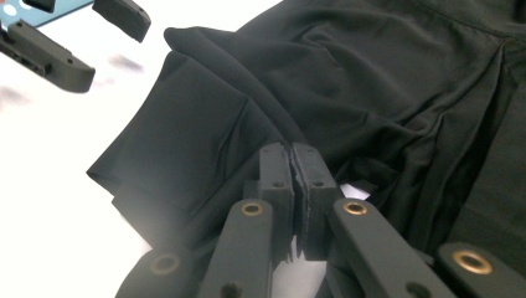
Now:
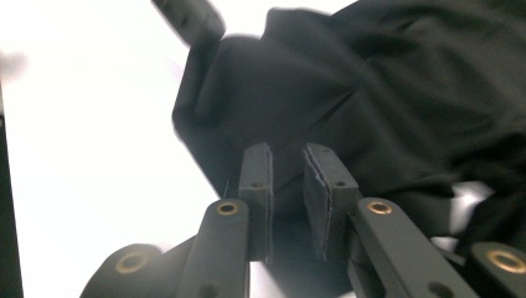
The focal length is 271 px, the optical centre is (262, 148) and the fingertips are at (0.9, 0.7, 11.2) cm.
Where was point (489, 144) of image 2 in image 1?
[363, 141]
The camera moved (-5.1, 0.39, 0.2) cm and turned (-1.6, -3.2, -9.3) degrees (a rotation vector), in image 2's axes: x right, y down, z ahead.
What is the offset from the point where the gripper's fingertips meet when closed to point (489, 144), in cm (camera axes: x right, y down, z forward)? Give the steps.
Match in image 1: (363, 141)
Lens distortion: small
With the camera's turn undone = (363, 141) rotated by (1.6, 3.2, 9.3) degrees = (381, 151)
Shift in x = 381 − 489 = -108 px
Pixels from centre = 381 − 262 = 119 px
Depth = (focal length × move right − pixels from centre × move ahead) ÷ shift = (271 × (-5.1) − 119 × 0.2) ÷ (-108) = (-1382.1 − 23.8) ÷ (-108) = -1405.9 ÷ (-108) = 13.0 cm
Right of the camera = (x − centre x) × depth ÷ focal length = (489 − 262) × 13.0 ÷ 271 = 10.9 cm
Down from the camera = (y − centre y) × depth ÷ focal length = (144 − 148) × 13.0 ÷ 271 = -0.2 cm
From the fingertips = (right, down, depth) − fingertips = (10.9, -0.2, 13.0) − (0.9, 0.7, 11.2) = (10.0, -0.9, 1.8) cm
Is that point where the fingertips would close? no
